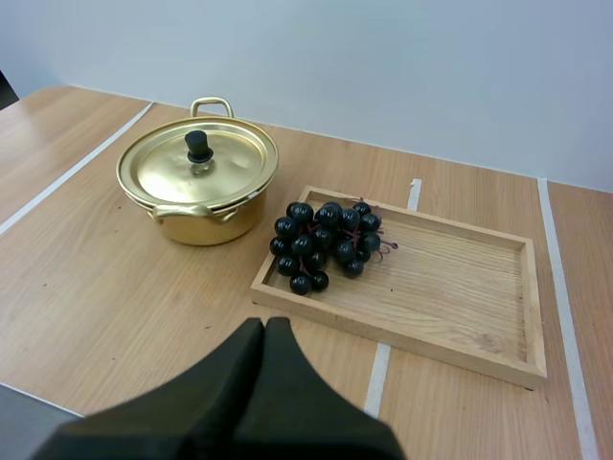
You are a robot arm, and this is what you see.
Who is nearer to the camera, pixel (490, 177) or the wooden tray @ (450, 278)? wooden tray @ (450, 278)
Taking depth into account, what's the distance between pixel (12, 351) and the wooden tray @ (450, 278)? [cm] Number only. 41.7
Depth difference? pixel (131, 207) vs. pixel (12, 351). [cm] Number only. 12.9
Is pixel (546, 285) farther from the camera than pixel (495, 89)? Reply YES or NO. NO
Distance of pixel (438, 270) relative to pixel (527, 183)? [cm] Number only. 22.7
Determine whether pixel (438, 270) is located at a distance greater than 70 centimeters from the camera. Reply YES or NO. NO
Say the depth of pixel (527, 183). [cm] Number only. 50.3
